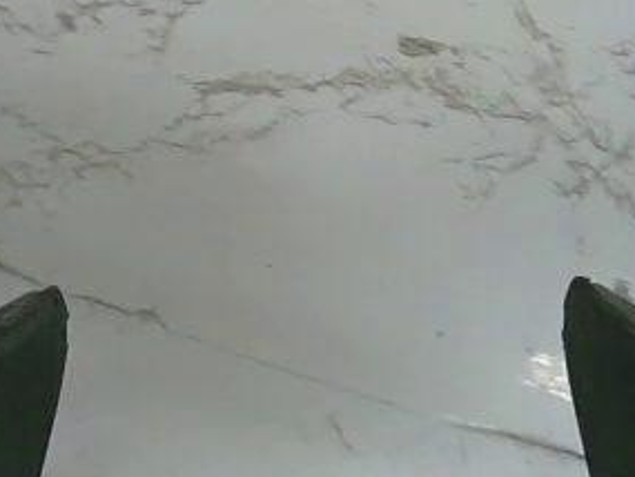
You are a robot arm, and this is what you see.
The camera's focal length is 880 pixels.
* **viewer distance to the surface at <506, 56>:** 28.6 cm
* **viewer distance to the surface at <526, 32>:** 28.9 cm
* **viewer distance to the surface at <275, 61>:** 27.6 cm
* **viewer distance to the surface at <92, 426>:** 24.5 cm
